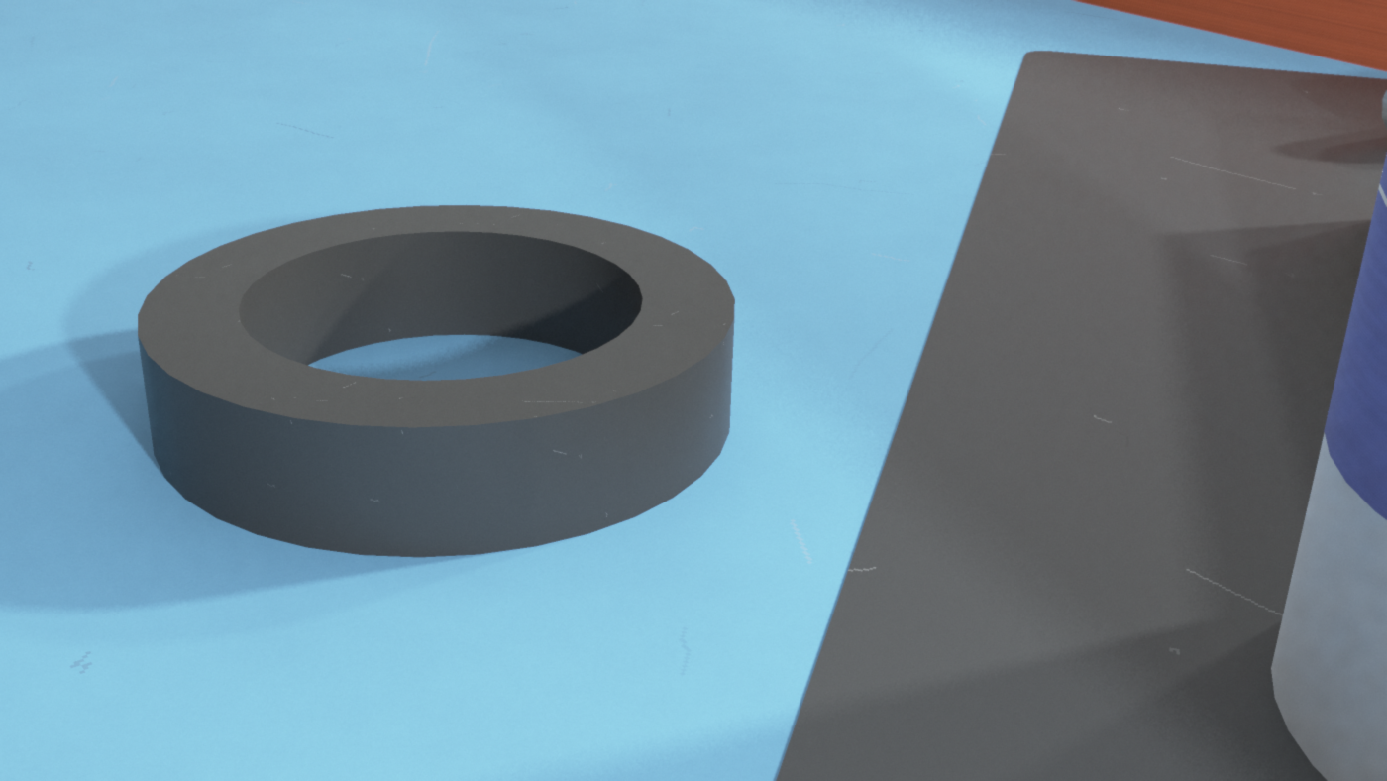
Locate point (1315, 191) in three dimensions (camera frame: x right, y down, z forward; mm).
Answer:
(183, -58, 453)

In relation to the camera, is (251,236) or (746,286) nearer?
(251,236)

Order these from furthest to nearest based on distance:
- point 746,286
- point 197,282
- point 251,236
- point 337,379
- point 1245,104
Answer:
point 1245,104
point 746,286
point 251,236
point 197,282
point 337,379

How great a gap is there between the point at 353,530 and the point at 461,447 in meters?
0.024

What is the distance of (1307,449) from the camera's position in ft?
0.983

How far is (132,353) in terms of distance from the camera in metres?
0.326

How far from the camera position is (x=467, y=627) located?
0.237 meters

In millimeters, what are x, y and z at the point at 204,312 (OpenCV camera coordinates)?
(-90, -14, 285)

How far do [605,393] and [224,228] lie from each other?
0.181 m

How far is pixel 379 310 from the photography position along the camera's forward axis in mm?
332

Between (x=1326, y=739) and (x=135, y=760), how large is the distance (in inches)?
6.31

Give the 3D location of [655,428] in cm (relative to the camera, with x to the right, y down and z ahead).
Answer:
(-0.7, 0.7, 26.6)

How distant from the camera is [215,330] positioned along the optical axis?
27.8 cm

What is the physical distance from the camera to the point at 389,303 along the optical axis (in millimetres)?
332

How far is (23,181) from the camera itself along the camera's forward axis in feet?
1.405

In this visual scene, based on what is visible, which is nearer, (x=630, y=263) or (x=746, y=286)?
(x=630, y=263)

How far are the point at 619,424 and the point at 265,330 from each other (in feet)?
0.291

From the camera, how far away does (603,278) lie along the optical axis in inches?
12.56

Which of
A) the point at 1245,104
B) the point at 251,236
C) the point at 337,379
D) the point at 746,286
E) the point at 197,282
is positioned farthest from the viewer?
the point at 1245,104

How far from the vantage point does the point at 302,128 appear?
48.5 centimetres

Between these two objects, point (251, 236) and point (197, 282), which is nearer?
point (197, 282)

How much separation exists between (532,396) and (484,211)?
0.097 meters

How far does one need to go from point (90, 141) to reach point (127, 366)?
174 millimetres
